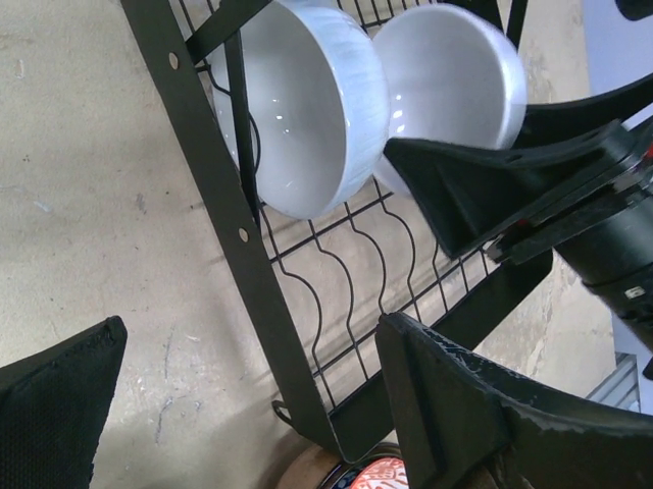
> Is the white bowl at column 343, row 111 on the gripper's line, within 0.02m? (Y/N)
N
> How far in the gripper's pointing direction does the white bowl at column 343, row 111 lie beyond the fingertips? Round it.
About 0.09m.
